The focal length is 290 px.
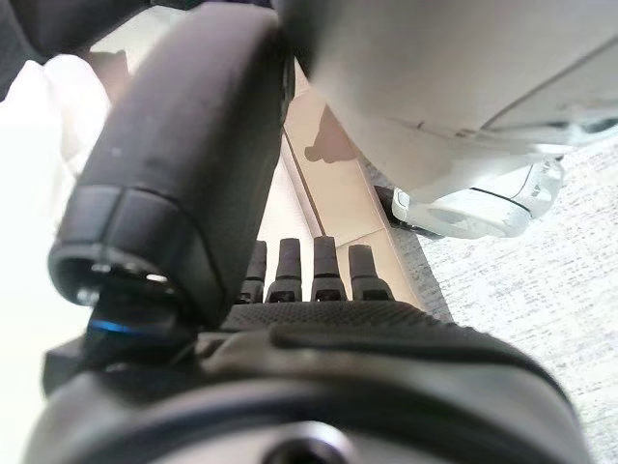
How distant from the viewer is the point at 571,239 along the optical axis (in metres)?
0.437

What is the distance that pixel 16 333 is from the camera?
0.266 metres

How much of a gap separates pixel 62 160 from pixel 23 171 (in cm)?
3.8

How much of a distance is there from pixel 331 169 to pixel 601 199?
41.4cm

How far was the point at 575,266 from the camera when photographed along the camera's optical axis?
1.430ft

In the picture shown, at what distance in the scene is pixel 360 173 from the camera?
354 millimetres

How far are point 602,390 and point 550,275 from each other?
0.604 feet

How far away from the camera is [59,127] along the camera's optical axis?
30.2cm

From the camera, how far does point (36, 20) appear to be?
12.14 inches

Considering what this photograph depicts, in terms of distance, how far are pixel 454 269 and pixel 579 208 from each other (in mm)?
194

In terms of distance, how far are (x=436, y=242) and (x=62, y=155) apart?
1.756ft

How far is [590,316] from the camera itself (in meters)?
0.429

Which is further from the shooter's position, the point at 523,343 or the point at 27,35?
the point at 523,343

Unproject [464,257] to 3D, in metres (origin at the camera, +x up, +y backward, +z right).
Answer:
(-0.045, -0.490, 0.301)

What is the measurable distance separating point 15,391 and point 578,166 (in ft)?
2.546

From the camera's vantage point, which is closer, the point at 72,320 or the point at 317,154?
the point at 72,320

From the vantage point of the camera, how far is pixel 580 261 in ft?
1.421

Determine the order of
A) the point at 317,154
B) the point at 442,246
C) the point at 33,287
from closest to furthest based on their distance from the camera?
the point at 33,287 < the point at 317,154 < the point at 442,246

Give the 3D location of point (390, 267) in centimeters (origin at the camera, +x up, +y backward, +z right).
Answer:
(-4.3, -34.2, 12.3)

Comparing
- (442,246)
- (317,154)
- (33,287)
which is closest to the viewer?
(33,287)

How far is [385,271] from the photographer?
1.125ft

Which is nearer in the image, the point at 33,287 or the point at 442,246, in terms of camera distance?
the point at 33,287

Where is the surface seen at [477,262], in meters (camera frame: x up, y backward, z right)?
(-0.052, -0.484, 0.318)
